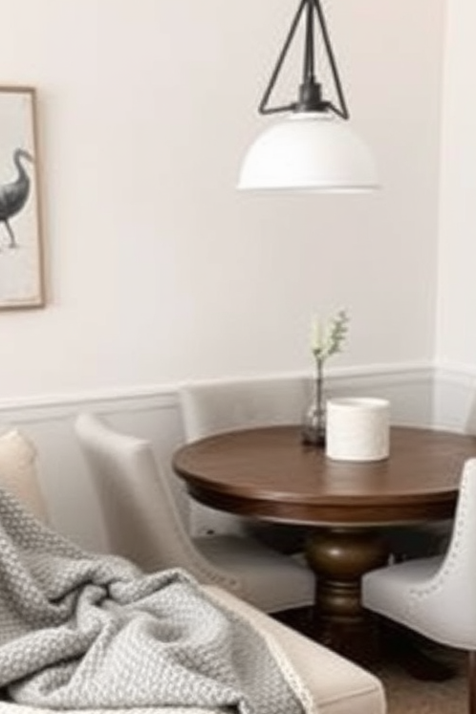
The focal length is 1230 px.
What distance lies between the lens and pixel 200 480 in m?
3.38

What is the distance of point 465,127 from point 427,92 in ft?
0.64

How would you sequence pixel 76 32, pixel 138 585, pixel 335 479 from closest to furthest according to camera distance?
1. pixel 138 585
2. pixel 335 479
3. pixel 76 32

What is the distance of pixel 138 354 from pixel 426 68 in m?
1.52

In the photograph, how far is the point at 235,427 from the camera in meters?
4.11

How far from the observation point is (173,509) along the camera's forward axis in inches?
127

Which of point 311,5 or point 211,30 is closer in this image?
point 311,5

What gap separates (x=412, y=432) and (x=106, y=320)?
3.52 ft

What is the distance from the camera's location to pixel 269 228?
14.3 feet

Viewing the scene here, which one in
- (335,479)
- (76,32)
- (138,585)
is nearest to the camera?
(138,585)

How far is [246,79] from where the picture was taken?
4.26 meters

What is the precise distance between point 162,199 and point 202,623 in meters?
1.95

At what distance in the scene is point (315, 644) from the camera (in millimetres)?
2719

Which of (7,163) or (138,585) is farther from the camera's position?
(7,163)

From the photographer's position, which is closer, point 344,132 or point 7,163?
point 344,132

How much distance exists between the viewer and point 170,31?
411 centimetres

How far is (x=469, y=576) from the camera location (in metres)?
3.11

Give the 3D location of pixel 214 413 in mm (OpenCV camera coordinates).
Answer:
(-77, 187, 4078)

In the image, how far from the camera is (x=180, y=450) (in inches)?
148

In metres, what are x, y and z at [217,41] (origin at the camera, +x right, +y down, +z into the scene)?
(-0.07, -1.04, 4.19)

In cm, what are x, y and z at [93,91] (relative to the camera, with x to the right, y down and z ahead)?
(-46, -84, 401)

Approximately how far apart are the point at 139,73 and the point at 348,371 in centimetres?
131

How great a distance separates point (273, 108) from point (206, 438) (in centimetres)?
117
